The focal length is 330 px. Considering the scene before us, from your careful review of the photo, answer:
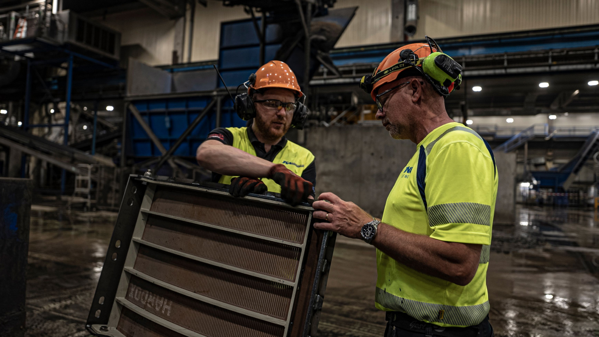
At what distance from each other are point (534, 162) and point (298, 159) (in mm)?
28890

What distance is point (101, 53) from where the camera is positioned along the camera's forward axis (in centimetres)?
1775

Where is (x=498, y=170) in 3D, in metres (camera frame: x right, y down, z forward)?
(7.01, 0.06, 11.55)

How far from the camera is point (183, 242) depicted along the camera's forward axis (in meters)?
1.88

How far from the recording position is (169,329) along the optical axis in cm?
173

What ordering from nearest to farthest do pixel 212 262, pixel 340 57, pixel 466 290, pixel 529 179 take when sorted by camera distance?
1. pixel 466 290
2. pixel 212 262
3. pixel 340 57
4. pixel 529 179

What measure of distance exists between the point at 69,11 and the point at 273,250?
19.7 metres

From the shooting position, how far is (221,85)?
1069 centimetres

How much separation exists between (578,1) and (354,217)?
1869cm

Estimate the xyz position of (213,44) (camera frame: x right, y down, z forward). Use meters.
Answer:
(-5.07, -7.34, 19.38)

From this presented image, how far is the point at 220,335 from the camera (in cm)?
162

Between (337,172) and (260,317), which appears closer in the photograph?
(260,317)

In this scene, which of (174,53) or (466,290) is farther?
(174,53)

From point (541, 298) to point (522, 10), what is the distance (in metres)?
15.1

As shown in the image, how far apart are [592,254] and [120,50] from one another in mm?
25044

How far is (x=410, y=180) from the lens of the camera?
138 centimetres

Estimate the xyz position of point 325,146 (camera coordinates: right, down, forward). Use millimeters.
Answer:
(770, -657, 9898)

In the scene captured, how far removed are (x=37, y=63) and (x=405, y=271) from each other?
920 inches

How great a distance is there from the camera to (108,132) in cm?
2256

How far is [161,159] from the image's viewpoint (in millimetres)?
9672

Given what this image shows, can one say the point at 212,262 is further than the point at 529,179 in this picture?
No

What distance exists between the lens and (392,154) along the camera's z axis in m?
9.45

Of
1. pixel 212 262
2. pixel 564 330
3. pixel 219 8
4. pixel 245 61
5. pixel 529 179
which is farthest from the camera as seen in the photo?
pixel 529 179
